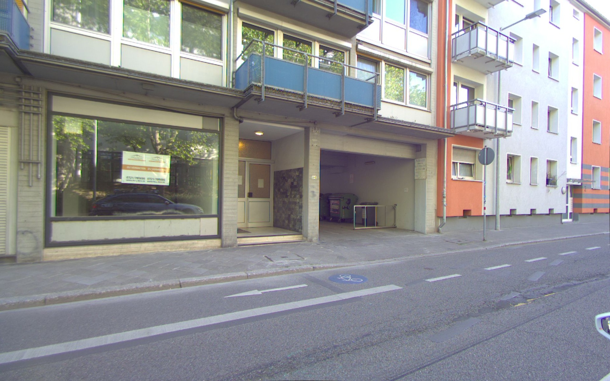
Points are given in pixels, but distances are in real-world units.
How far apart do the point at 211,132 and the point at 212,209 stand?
2.02 m

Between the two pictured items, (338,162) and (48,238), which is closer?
(48,238)

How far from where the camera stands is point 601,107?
67.0ft

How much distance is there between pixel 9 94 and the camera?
19.8 feet

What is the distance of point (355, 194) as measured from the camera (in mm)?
15487

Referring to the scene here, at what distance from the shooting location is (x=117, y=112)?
7042 mm

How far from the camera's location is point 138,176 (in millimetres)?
7289

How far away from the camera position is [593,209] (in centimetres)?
2038

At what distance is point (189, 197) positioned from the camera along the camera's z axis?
11.8 m

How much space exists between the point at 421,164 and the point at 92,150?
51.6 feet

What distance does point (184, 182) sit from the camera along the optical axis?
12865 millimetres

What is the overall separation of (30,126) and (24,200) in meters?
1.40

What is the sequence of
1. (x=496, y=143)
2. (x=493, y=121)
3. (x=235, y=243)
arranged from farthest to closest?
1. (x=496, y=143)
2. (x=493, y=121)
3. (x=235, y=243)

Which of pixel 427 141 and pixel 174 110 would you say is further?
pixel 427 141

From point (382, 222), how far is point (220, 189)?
27.2 ft

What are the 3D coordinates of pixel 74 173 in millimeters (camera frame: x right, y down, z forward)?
(-8052, -633, 10810)

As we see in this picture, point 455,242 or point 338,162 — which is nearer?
point 455,242

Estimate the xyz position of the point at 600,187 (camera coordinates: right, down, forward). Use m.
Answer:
(19.07, -0.32, 20.36)

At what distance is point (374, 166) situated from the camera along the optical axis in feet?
48.4

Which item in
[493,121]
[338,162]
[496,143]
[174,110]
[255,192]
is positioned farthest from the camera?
[338,162]

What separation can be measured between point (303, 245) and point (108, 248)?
4636 millimetres

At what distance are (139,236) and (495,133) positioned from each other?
1322 centimetres

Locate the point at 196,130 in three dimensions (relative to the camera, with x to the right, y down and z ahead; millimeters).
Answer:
(-2881, -1566, 8115)
